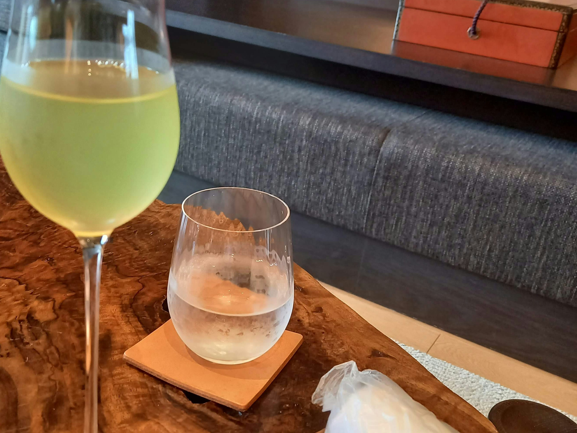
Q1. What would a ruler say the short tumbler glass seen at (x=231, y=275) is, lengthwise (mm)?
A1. About 87 mm

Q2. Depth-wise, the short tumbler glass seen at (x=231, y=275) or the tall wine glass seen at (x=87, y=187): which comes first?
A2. The tall wine glass

